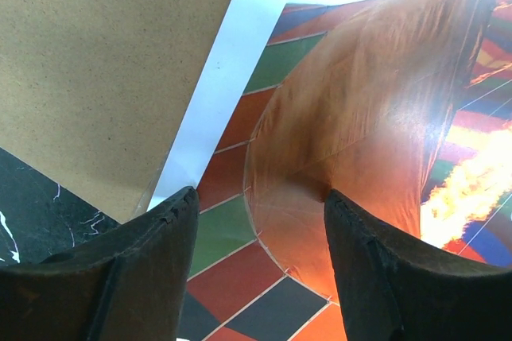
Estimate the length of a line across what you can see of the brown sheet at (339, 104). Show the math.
Physical size ≈ 6.7 cm
Opposite edges: (281, 85), (442, 138)
Size in the image = √((442 − 281)² + (138 − 85)²) = 169 px
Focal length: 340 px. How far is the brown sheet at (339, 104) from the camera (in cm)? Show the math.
Distance from the camera = focal length × physical size ÷ size in the image = 340 × 6.7 ÷ 169 = 13.5 cm
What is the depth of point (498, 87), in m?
0.12
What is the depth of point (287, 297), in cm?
18.6
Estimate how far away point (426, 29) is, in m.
0.11
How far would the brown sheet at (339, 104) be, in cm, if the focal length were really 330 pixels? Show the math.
Distance from the camera = focal length × physical size ÷ size in the image = 330 × 6.7 ÷ 169 = 13.1 cm
